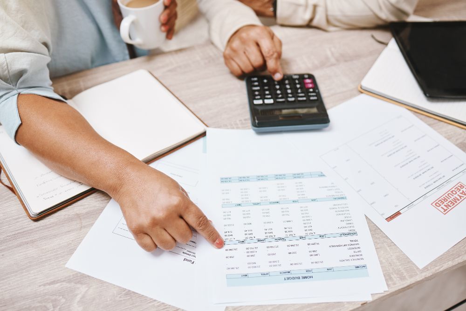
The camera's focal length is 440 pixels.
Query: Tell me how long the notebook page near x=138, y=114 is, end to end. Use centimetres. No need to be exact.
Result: 20 cm
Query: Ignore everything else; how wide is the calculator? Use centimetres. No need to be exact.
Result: 12 cm
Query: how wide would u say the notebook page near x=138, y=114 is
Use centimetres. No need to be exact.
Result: 12 cm
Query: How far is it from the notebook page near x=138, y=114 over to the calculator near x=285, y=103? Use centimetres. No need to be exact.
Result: 23 cm
